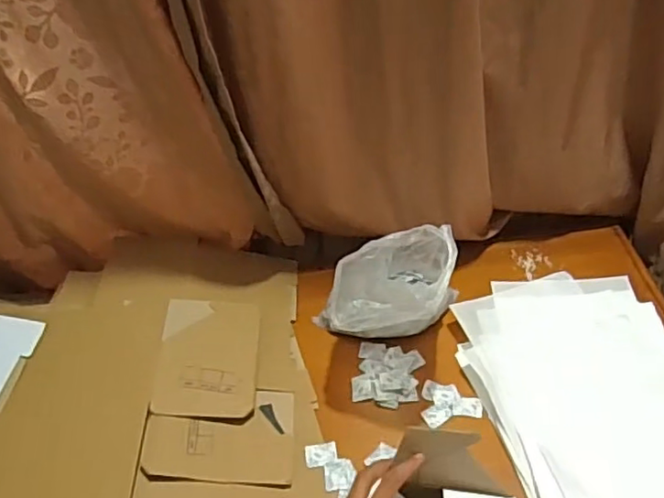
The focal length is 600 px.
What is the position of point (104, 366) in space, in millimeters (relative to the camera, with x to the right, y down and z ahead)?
(-304, 157, 810)

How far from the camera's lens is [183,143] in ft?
2.721

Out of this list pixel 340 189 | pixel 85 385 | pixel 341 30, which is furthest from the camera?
pixel 340 189

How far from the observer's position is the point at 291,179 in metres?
0.863

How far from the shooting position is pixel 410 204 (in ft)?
2.952

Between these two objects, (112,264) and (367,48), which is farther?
(112,264)

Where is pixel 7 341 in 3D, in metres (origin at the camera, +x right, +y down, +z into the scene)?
(-0.451, 0.129, 0.846)

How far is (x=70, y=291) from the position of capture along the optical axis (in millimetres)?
925

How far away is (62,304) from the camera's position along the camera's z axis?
903 millimetres

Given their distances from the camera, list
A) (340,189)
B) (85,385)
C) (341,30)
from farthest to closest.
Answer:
(340,189), (85,385), (341,30)

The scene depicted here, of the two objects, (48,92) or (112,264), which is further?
(112,264)

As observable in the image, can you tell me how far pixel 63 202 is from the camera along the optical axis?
0.882 m

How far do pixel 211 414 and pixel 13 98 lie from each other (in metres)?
0.456

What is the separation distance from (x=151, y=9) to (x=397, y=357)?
0.562 meters

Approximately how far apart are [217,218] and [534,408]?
53.7cm

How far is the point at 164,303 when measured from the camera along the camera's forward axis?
88.7 cm

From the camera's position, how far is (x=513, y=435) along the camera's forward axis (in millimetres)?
775

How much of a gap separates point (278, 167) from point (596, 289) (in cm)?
51.6

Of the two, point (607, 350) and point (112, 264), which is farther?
point (112, 264)

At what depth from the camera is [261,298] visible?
0.939 meters

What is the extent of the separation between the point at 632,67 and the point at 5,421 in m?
0.986

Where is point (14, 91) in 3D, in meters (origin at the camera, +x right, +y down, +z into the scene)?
(-0.370, -0.184, 0.708)

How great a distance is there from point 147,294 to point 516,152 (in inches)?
23.03
